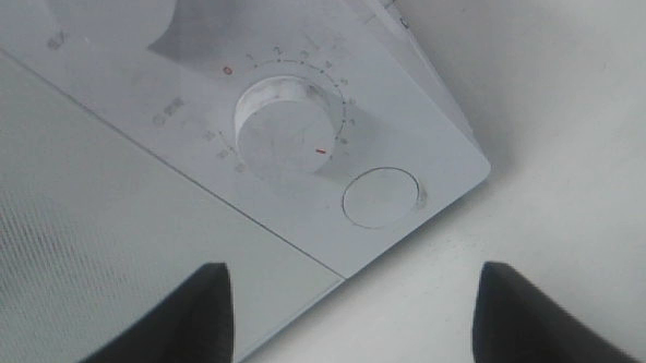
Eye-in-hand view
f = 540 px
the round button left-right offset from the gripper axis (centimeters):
right 1.6
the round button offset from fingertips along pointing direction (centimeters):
12.0
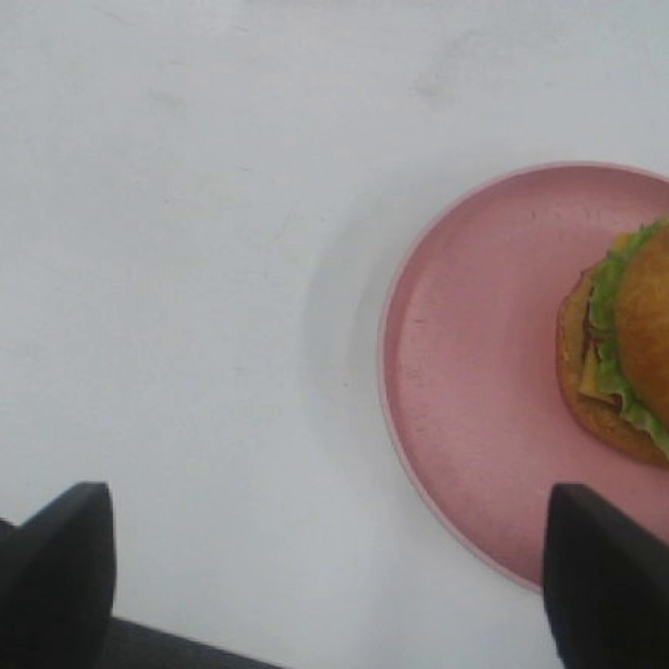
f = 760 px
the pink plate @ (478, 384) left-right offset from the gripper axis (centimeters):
right 7.2
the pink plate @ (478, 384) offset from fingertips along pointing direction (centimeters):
21.9
